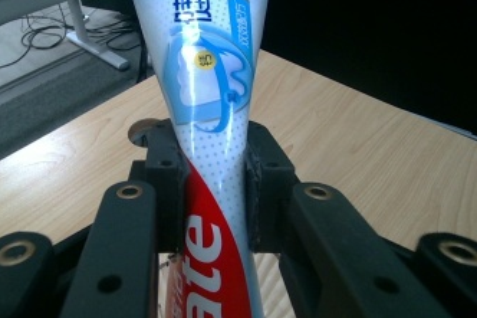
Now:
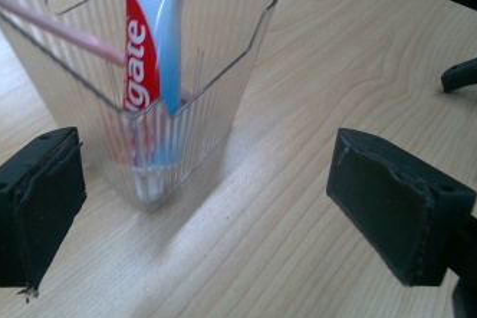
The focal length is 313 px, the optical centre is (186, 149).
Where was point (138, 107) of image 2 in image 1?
out of view
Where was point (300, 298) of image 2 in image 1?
out of view
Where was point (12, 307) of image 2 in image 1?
out of view
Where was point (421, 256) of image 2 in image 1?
on the gripper
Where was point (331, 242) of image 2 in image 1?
out of view
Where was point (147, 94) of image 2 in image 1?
out of view
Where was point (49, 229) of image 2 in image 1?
on the gripper
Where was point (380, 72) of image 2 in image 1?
hidden
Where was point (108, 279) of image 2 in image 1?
out of view
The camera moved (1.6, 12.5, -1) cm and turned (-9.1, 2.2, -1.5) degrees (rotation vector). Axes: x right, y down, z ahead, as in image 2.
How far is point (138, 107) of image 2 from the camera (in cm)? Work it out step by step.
In image 1: out of view, so can't triangulate
Depth: about 16.8 cm
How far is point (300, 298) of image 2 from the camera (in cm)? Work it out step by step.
In image 1: out of view, so can't triangulate
Depth: about 17.9 cm
